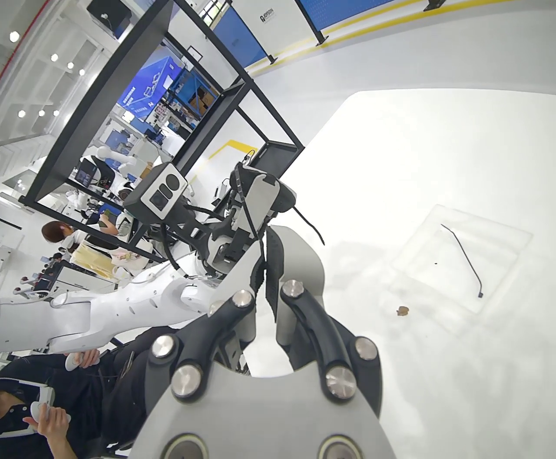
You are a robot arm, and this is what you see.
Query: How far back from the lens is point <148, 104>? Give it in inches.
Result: Approx. 129.3 inches.
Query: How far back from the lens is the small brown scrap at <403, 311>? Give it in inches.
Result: Approx. 9.8 inches.
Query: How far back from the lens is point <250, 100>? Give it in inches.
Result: Approx. 138.1 inches.
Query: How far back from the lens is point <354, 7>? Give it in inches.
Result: Approx. 81.6 inches.
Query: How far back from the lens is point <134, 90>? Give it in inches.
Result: Approx. 125.5 inches.
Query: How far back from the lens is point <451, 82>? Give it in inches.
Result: Approx. 44.2 inches.
